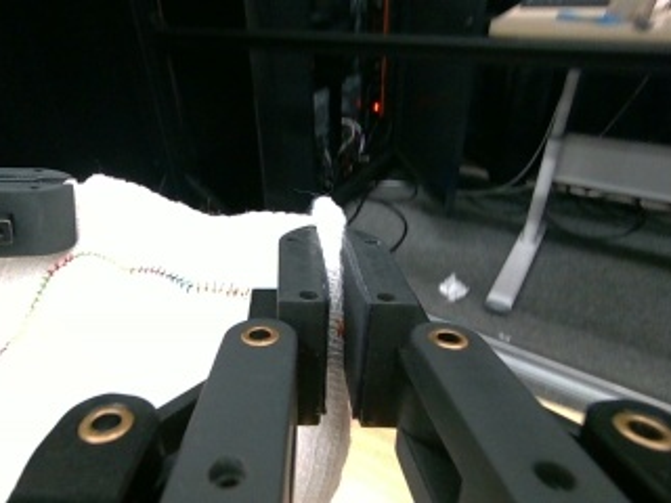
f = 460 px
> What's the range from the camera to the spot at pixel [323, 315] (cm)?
8 centimetres or so.
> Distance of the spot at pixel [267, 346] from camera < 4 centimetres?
no
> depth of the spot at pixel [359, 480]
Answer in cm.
About 31 centimetres.
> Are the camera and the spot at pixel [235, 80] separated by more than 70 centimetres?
yes
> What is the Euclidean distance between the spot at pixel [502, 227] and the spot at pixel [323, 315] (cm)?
That's roughly 170 centimetres.
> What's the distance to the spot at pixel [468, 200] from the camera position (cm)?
It's 185 centimetres away.
